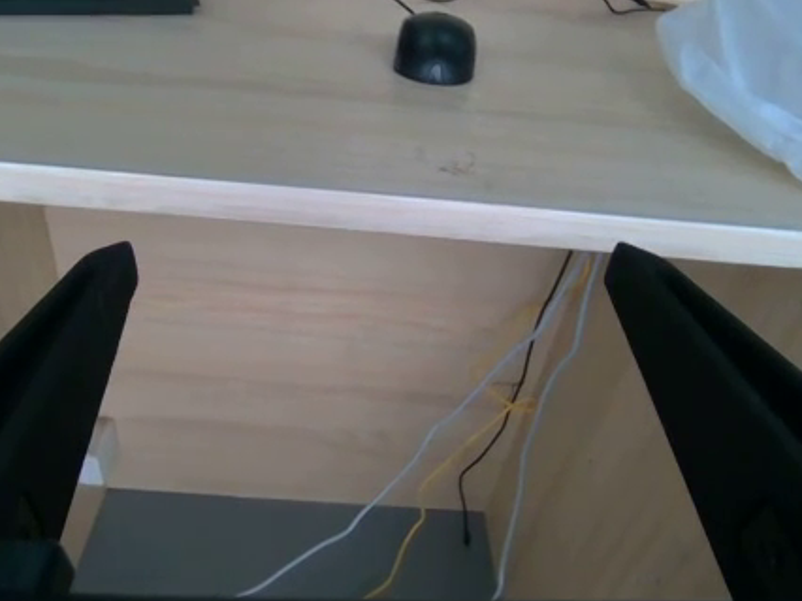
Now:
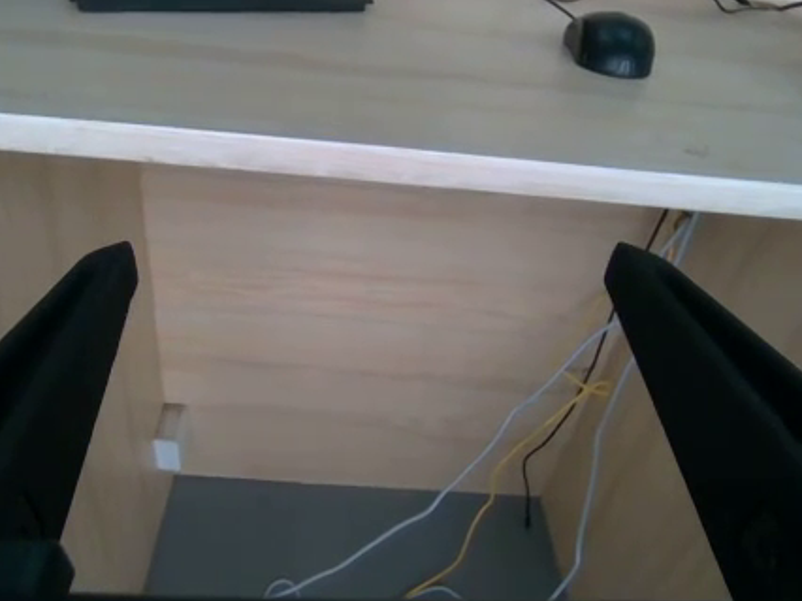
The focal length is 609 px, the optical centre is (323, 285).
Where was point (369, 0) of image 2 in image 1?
[197, 3]
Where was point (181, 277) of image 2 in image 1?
hidden
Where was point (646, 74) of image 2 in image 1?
[466, 81]
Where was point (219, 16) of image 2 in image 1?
[25, 20]
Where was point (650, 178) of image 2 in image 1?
[387, 199]
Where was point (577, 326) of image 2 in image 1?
[503, 339]
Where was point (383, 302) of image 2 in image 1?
[299, 313]
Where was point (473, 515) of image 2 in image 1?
[407, 530]
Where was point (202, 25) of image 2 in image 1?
out of view
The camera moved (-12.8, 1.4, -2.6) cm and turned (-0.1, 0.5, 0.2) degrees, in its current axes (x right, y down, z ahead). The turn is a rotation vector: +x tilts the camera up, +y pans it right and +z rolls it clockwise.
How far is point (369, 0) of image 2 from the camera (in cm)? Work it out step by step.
Match in image 1: (197, 3)
Lens distortion: small
With the camera's turn undone = (197, 3) rotated by (0.1, -0.5, -0.2) degrees = (190, 2)
Parallax in x = 190 - 369 = -179 px
Pixels from centre = 190 - 323 = -133 px
Depth = (focal length * move right - pixels from centre * move ahead) / parallax = (609 * (-12.8) - (-133) * (-2.6)) / (-179) = (-7795.2 - 345.8) / (-179) = -8141 / (-179) = 45.5 cm
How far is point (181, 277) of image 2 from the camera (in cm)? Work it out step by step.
Match in image 1: hidden, so can't triangulate
Depth by eye ≈ 86.1 cm
